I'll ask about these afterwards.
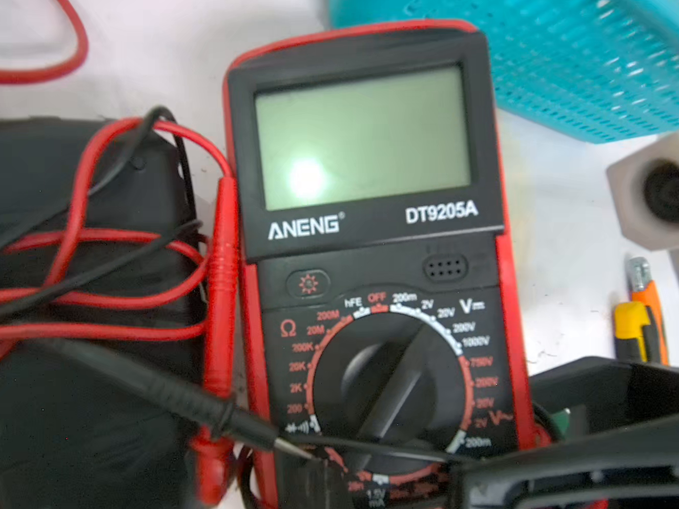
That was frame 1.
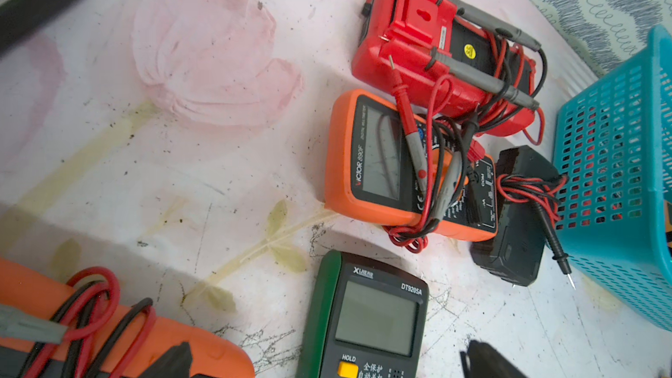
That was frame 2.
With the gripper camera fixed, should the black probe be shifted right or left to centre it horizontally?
left

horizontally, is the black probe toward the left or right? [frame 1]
left

